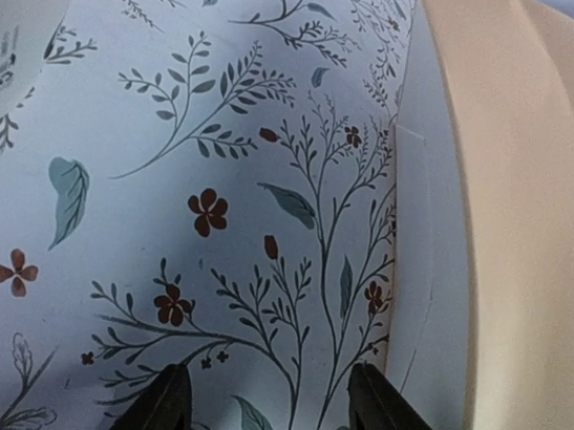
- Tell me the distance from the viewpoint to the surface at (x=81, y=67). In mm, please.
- Roughly 103 mm.
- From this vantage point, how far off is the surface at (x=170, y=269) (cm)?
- Roughly 11.1 cm.
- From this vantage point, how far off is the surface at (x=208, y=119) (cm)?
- Roughly 13.4 cm.
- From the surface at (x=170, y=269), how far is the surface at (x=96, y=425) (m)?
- Roughly 0.056 m.
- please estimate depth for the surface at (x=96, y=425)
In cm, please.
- Roughly 8.2 cm.
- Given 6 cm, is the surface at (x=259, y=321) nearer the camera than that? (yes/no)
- No.
